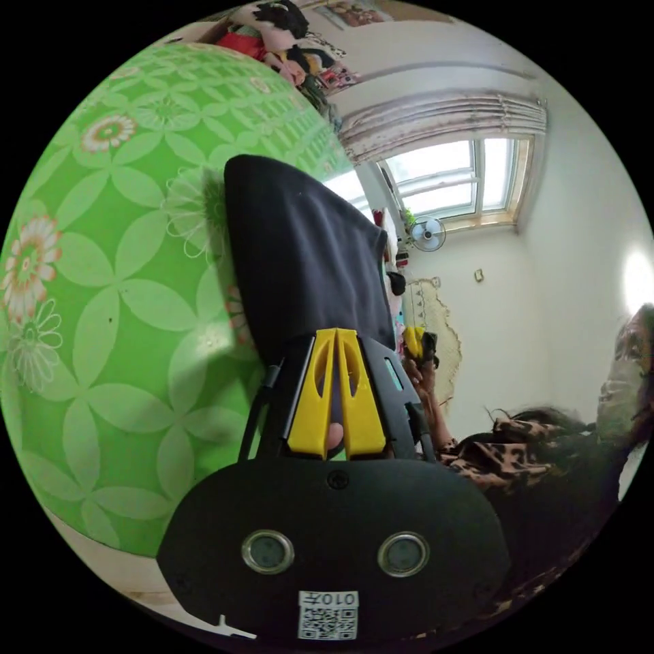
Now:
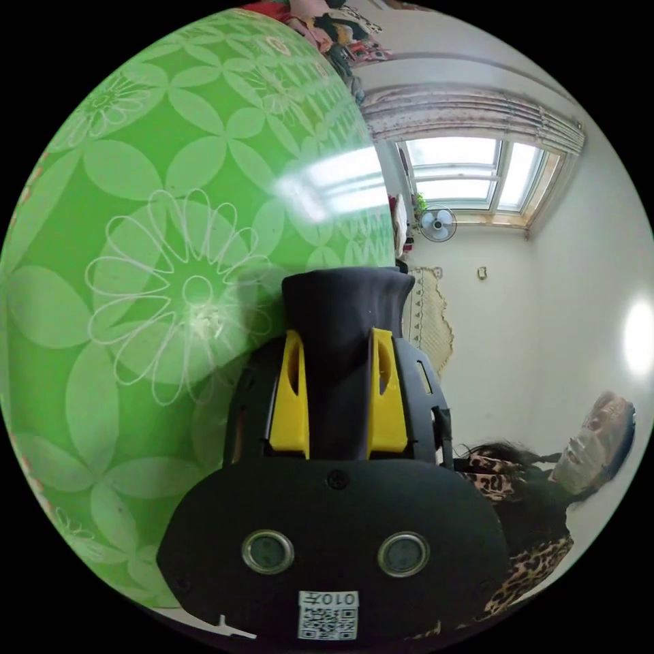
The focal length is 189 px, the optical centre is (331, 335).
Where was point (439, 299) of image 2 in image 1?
[440, 308]
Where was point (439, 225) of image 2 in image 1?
[429, 234]
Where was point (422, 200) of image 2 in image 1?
[410, 214]
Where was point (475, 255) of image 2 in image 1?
[469, 258]
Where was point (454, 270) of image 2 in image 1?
[451, 277]
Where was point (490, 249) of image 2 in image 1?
[483, 250]
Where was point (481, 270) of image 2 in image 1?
[478, 273]
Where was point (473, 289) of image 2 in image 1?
[472, 292]
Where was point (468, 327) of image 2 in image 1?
[473, 331]
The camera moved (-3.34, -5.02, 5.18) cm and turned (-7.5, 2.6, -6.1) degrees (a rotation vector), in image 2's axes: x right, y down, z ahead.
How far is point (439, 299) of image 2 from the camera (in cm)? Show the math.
In image 1: (440, 308)
Lens distortion: too large to triangulate
Depth by eye: about 318.6 cm
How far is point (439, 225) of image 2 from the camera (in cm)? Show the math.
In image 1: (429, 234)
Lens distortion: too large to triangulate
Depth by eye: about 265.6 cm
